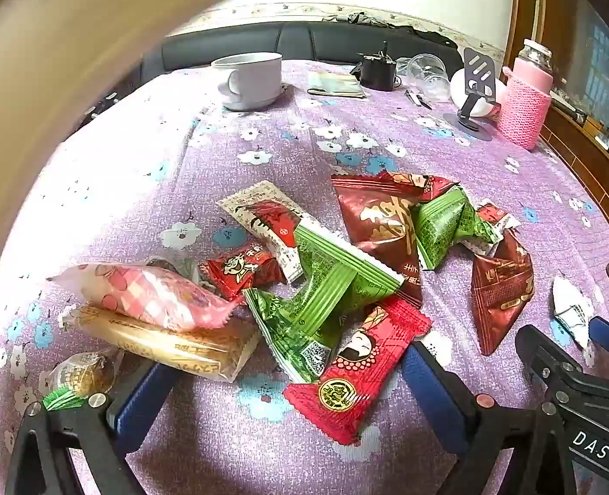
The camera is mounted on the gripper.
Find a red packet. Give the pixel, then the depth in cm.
(355, 366), 9.2 cm
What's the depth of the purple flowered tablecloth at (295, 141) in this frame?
22.2 cm
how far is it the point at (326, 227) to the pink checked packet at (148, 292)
10.6 cm
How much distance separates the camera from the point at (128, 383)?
6.8 cm
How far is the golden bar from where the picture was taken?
8.4 cm
